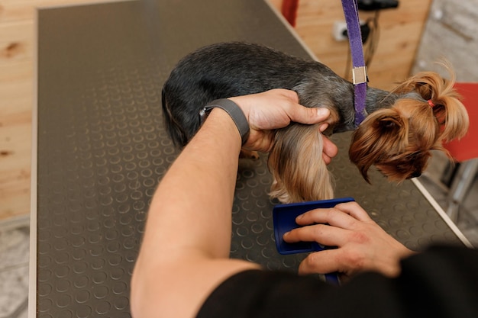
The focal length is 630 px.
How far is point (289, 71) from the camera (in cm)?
92.6
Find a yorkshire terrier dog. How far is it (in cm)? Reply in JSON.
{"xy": [315, 88], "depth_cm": 90.8}
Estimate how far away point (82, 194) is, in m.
0.921
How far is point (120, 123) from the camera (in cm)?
104.8
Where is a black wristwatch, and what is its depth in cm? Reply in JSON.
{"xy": [231, 113], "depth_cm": 74.9}
